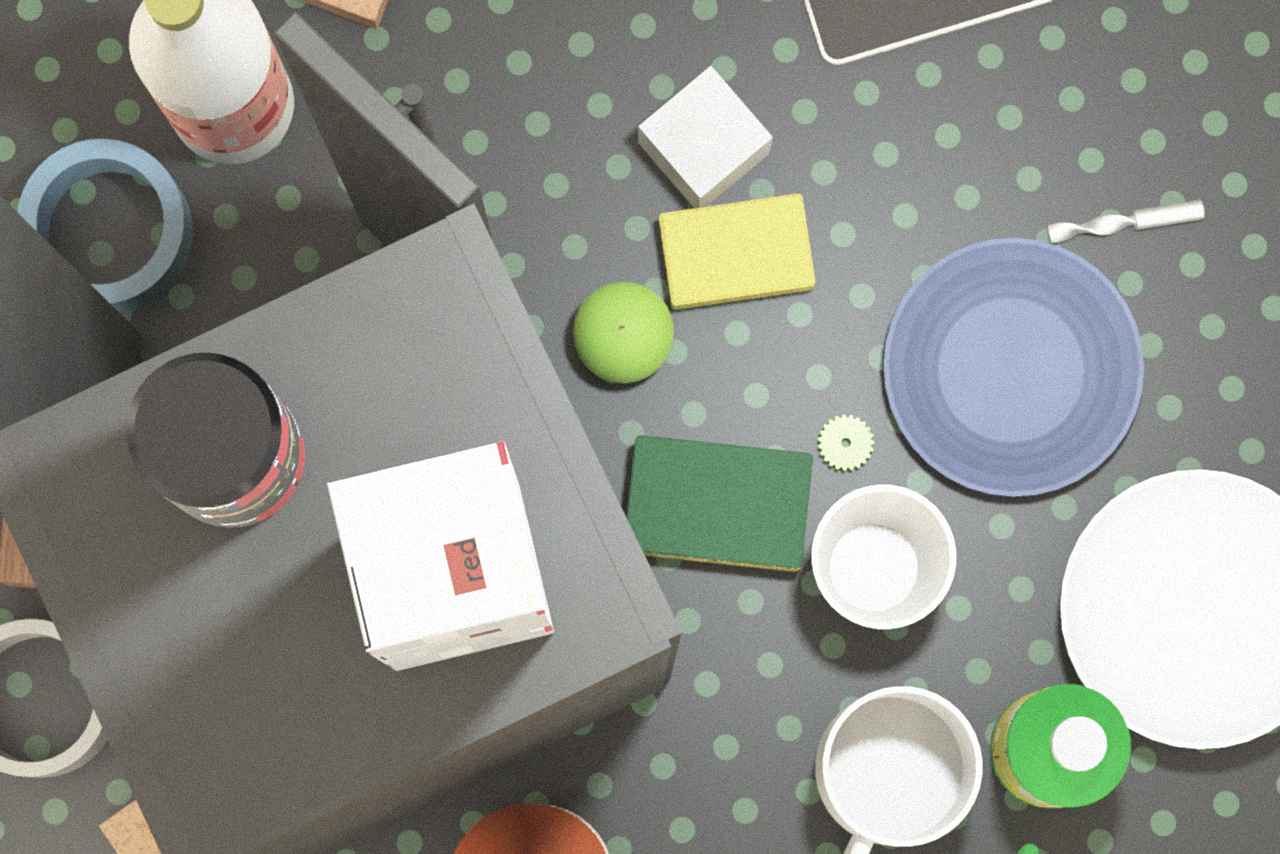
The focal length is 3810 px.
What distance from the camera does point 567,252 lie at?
231.6cm

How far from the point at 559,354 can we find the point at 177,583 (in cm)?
61.4

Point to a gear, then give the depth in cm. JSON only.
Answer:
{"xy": [855, 438], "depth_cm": 229.5}

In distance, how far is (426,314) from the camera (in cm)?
174.2

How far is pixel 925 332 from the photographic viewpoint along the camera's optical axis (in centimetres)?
230.1

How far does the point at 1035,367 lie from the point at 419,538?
84.3 centimetres

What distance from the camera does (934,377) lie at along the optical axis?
2303 millimetres

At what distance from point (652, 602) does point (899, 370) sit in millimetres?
594

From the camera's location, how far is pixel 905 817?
2278 mm

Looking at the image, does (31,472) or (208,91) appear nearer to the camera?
(31,472)

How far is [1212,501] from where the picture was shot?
2279 millimetres

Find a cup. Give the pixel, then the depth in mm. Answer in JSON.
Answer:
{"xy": [883, 556], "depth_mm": 2294}

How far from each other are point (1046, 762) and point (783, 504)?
23.6cm

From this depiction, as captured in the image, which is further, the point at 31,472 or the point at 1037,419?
the point at 1037,419

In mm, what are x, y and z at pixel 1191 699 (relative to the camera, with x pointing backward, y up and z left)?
(-2279, -163, -330)

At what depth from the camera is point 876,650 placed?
90.23 inches

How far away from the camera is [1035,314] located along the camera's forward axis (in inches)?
90.89

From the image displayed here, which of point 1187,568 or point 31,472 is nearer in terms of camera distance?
point 31,472

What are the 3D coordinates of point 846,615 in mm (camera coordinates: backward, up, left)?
(-2196, -109, -119)
